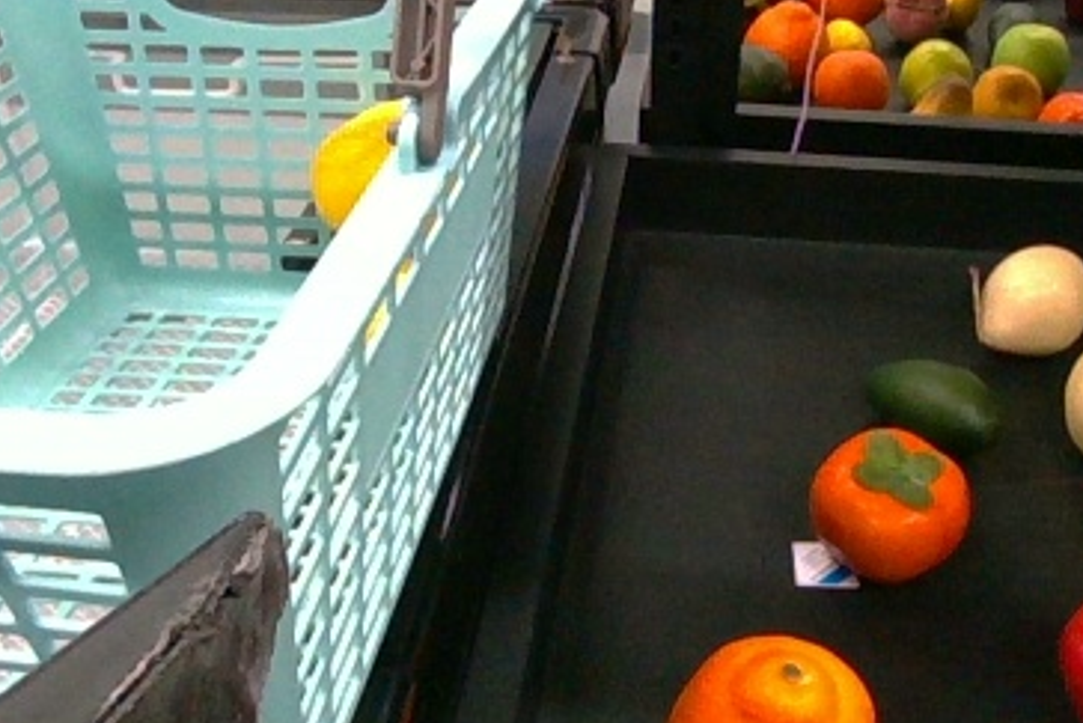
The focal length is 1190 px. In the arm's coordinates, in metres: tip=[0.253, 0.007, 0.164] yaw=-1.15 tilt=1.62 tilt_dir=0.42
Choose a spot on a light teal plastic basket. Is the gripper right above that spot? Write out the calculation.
Light teal plastic basket: at (55, 450)
Going straight down, the gripper lands: below the picture
Offset right in the picture ≈ -0.107 m
Offset up in the picture ≈ 0.086 m
Picture right, in the arm's axes = (cos(yaw), sin(yaw)) = (cos(-1.15), sin(-1.15)) = (0.408, -0.913)
Picture up, in the arm's axes = (-sin(yaw), cos(yaw)) = (0.913, 0.408)
Move = offset right · picture right + offset up · picture up = -0.107 · (0.408, -0.913) + 0.086 · (0.913, 0.408) = (0.035, 0.133) m
Goal = tip + move = (0.253, 0.007) + (0.035, 0.133) = (0.288, 0.140) m
Length of the move = √(0.035² + 0.133²) = 0.138 m
Lined up (within 0.02 m)? 0.138 ≥ 0.02, so no
